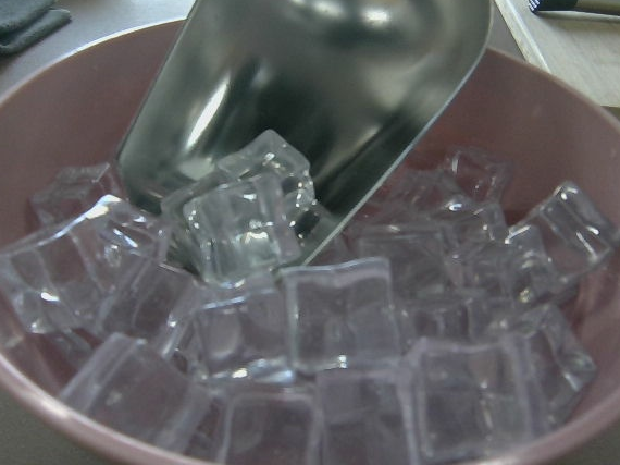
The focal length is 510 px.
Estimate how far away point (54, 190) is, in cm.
17.1
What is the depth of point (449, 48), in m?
0.178
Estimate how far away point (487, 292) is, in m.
0.144
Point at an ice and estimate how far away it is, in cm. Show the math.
Location: (126, 388)
Opposite edges: (87, 361), (194, 428)
Apparent size = sqrt((194 - 87)^2 + (428 - 361)^2) = 126 px
True size ≈ 2.4 cm
Distance = focal length * true size / apparent size = 510 * 2.4 / 126 = 9.7 cm
